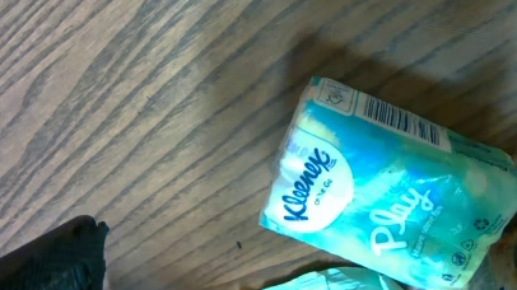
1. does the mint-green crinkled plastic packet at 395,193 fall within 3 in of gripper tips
yes
